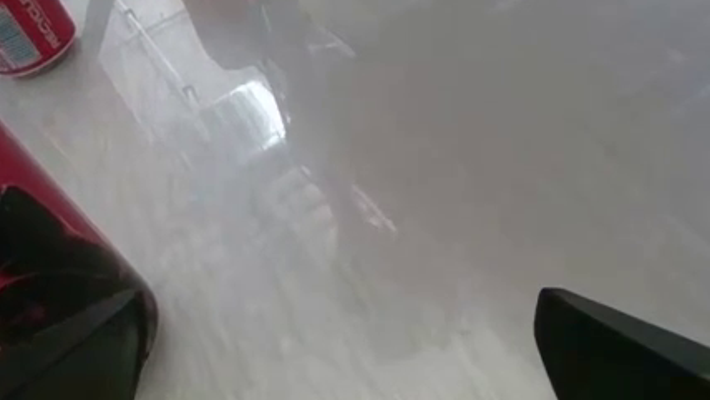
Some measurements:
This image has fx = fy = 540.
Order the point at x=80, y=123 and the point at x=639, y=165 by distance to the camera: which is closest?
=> It's the point at x=639, y=165.
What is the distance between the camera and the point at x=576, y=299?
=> It's roughly 10.2cm from the lens.
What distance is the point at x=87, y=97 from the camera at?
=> 32.1cm.
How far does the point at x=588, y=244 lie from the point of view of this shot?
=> Depth: 20.1cm.
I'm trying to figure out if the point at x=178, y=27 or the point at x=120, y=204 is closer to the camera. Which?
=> The point at x=120, y=204 sits closer.
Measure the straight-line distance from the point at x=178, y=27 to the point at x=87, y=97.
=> roughly 7.7cm
